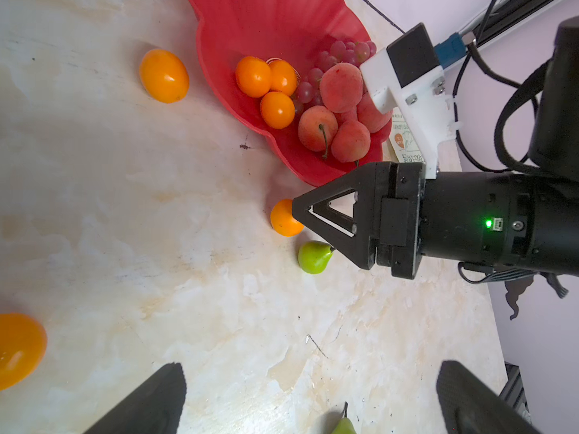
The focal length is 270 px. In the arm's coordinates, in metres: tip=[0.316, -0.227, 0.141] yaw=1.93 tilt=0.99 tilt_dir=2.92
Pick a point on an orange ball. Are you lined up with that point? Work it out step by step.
Orange ball: at (285, 218)
Where the gripper would land if lowered vertically: (187, 350)
Gap right in the image ≈ 0.063 m
Gap up in the image ≈ 0.098 m
Image right, in the arm's axes = (cos(yaw), sin(yaw)) = (cos(1.93), sin(1.93)) = (-0.352, 0.936)
Image up, in the arm's axes = (-sin(yaw), cos(yaw)) = (-0.936, -0.352)
Move = gap right · image right + gap up · image up = 0.063 · (-0.352, 0.936) + 0.098 · (-0.936, -0.352) = (-0.114, 0.024) m
Target = tip + move = (0.316, -0.227) + (-0.114, 0.024) = (0.202, -0.203) m
Distance to move = √((-0.114)² + 0.024²) = 0.116 m
Lined up (within 0.02 m)? 0.116 ≥ 0.02, so no
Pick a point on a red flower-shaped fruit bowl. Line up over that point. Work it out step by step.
Red flower-shaped fruit bowl: at (253, 23)
Where the gripper would land if lowered vertically: (187, 350)
Gap right in the image ≈ 0.022 m
Gap up in the image ≈ 0.290 m
Image right, in the arm's axes = (cos(yaw), sin(yaw)) = (cos(1.93), sin(1.93)) = (-0.352, 0.936)
Image up, in the arm's axes = (-sin(yaw), cos(yaw)) = (-0.936, -0.352)
Move = gap right · image right + gap up · image up = 0.022 · (-0.352, 0.936) + 0.290 · (-0.936, -0.352) = (-0.279, -0.081) m
Target = tip + move = (0.316, -0.227) + (-0.279, -0.081) = (0.037, -0.308) m
Distance to move = √((-0.279)² + (-0.081)²) = 0.291 m
Lined up before the move (within 0.02 m)? 0.291 ≥ 0.02, so no
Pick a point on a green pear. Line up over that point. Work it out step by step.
Green pear: at (313, 256)
Where the gripper would land if lowered vertically: (187, 350)
Gap right in the image ≈ 0.096 m
Gap up in the image ≈ 0.071 m
Image right, in the arm's axes = (cos(yaw), sin(yaw)) = (cos(1.93), sin(1.93)) = (-0.352, 0.936)
Image up, in the arm's axes = (-sin(yaw), cos(yaw)) = (-0.936, -0.352)
Move = gap right · image right + gap up · image up = 0.096 · (-0.352, 0.936) + 0.071 · (-0.936, -0.352) = (-0.100, 0.065) m
Target = tip + move = (0.316, -0.227) + (-0.100, 0.065) = (0.216, -0.162) m
Distance to move = √((-0.100)² + 0.065²) = 0.119 m
Lined up before the move (within 0.02 m)? 0.119 ≥ 0.02, so no
